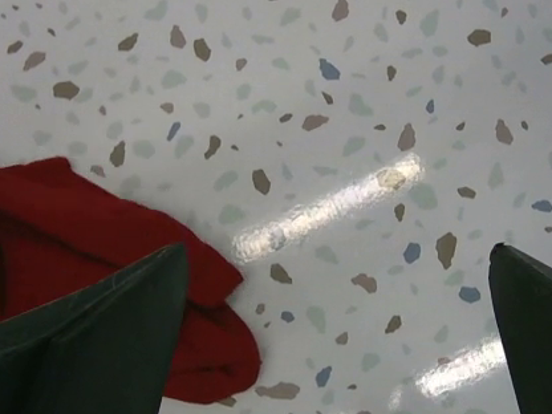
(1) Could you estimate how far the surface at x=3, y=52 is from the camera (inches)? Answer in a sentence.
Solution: The distance from the camera to the surface at x=3, y=52 is 17.6 inches.
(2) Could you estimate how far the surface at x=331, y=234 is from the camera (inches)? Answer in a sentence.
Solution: The distance from the camera to the surface at x=331, y=234 is 15.3 inches.
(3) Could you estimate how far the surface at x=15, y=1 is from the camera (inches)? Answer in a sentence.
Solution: The distance from the camera to the surface at x=15, y=1 is 17.8 inches.
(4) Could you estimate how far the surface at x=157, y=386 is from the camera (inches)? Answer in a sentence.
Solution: The distance from the camera to the surface at x=157, y=386 is 5.1 inches.
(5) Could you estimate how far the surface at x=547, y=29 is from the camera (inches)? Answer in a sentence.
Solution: The distance from the camera to the surface at x=547, y=29 is 15.3 inches.
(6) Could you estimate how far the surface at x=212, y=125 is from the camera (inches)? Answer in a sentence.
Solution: The distance from the camera to the surface at x=212, y=125 is 16.3 inches.
